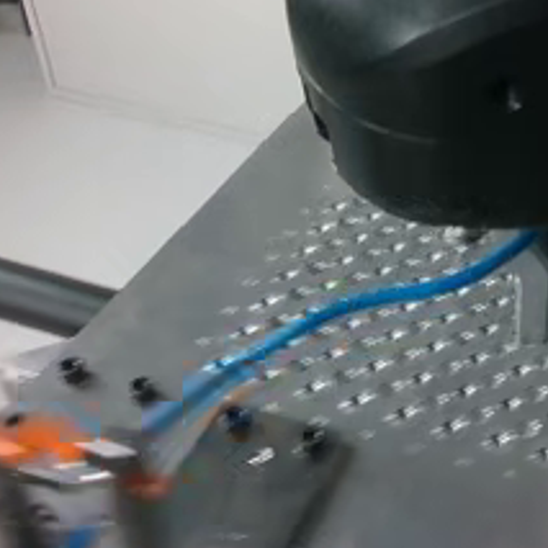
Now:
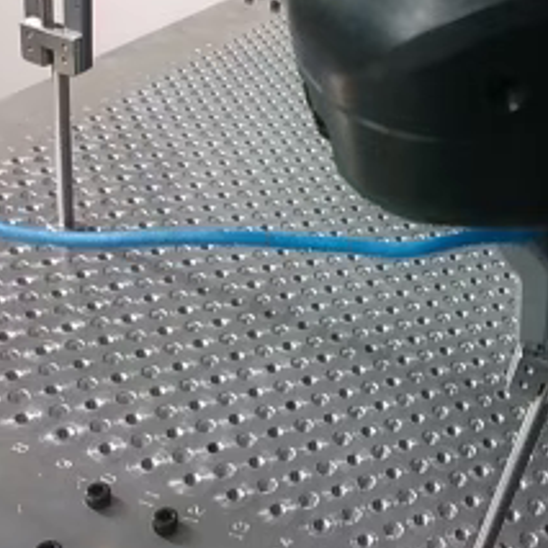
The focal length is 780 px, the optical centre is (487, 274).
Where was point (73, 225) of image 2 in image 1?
hidden
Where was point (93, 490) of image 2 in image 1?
out of view
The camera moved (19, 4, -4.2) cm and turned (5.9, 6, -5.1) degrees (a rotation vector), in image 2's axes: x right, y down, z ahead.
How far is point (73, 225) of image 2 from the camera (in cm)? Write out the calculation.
In image 1: hidden, so can't triangulate
Depth ≈ 45.6 cm
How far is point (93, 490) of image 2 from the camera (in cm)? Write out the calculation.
In image 1: out of view, so can't triangulate
Depth ≈ 32.5 cm
